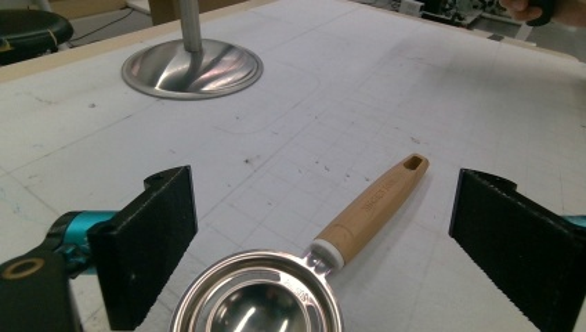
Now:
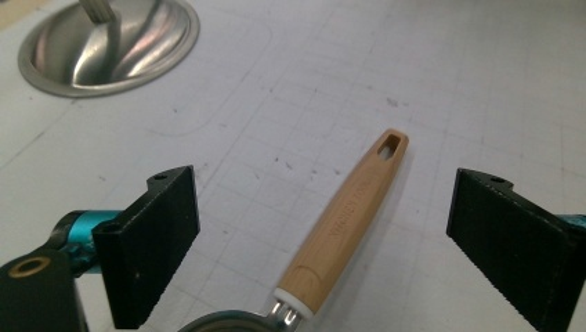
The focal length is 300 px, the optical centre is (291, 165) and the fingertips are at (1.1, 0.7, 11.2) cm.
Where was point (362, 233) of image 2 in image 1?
[388, 216]
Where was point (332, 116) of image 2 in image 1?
[365, 142]
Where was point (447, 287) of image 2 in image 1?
[460, 275]
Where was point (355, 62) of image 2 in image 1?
[386, 110]
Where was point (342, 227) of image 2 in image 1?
[372, 205]
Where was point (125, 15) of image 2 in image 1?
[207, 52]
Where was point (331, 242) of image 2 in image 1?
[363, 213]
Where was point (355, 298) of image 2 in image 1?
[379, 269]
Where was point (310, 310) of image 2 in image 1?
[342, 258]
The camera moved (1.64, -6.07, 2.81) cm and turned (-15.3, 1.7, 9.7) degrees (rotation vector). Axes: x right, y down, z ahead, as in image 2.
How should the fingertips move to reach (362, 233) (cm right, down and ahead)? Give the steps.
Match in image 1: (388, 216)
Lens distortion: small
With the camera's turn undone = (388, 216) rotated by (15.3, -1.7, -9.7) degrees = (378, 119)
Disparity in y = 119 - 233 = -114 px
Pixels from centre = 119 - 165 = -46 px
Depth = (focal length * move down - pixels from centre * move ahead) / disparity = (300 * (-6.07) - (-46) * 2.81) / (-114) = (-1821 - (-129.26)) / (-114) = -1691.74 / (-114) = 14.8 cm
Right of the camera = (x - centre x) * depth / focal length = (362 - 291) * 14.8 / 300 = 3.5 cm
Down from the camera = (y - centre y) * depth / focal length = (233 - 165) * 14.8 / 300 = 3.4 cm
From the fingertips = (right, down, depth) - fingertips = (3.5, 3.4, 14.8) - (1.1, 0.7, 11.2) = (2.4, 2.7, 3.6) cm
Between the fingers? no
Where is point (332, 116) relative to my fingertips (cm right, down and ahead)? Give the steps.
Match in image 1: (365, 142)
Lens distortion: small
With the camera's turn undone = (365, 142) rotated by (15.3, -1.7, -9.7) degrees = (348, 46)
Disparity in y = 46 - 116 = -70 px
Pixels from centre = 46 - 165 = -119 px
Depth = (focal length * move down - pixels from centre * move ahead) / disparity = (300 * (-6.07) - (-119) * 2.81) / (-70) = (-1821 - (-334.39)) / (-70) = -1486.61 / (-70) = 21.2 cm
Right of the camera = (x - centre x) * depth / focal length = (332 - 291) * 21.2 / 300 = 2.9 cm
Down from the camera = (y - centre y) * depth / focal length = (116 - 165) * 21.2 / 300 = -3.5 cm
From the fingertips = (right, down, depth) - fingertips = (2.9, -3.5, 21.2) - (1.1, 0.7, 11.2) = (1.8, -4.2, 10.0) cm
Between the fingers? no
